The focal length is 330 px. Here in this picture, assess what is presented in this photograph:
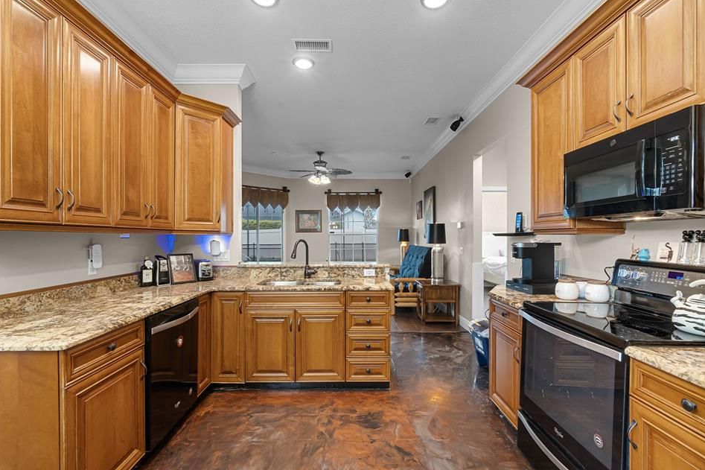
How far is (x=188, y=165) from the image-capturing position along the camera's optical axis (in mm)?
2817

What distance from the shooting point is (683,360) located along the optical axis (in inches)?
42.5

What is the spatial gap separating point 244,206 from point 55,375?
6.30 meters

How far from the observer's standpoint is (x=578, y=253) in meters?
2.41

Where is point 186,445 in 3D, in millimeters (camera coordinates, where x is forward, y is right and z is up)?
(2089, -1055, -1341)

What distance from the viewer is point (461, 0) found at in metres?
2.19

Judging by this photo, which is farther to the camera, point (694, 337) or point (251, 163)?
point (251, 163)

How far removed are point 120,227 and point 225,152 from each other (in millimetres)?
1208

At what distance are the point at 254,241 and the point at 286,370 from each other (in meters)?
5.28

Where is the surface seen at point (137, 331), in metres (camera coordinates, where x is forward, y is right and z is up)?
(1.82, -1.19, -0.53)

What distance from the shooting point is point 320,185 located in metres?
8.03

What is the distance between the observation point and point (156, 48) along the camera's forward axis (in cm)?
279

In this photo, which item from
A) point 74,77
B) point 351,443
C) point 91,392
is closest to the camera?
point 91,392

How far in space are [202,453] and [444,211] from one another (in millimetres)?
4529

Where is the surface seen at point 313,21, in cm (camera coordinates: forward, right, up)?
(243, -29, 158)

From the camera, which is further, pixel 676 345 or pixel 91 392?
pixel 91 392

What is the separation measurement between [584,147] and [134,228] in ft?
9.40

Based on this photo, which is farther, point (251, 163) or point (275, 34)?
point (251, 163)

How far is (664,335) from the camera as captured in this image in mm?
1297

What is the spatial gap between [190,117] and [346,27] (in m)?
1.51

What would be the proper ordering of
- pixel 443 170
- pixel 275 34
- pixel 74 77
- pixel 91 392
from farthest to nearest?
pixel 443 170 > pixel 275 34 > pixel 74 77 > pixel 91 392

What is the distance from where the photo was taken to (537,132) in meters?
2.35

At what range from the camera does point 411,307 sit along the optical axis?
234 inches
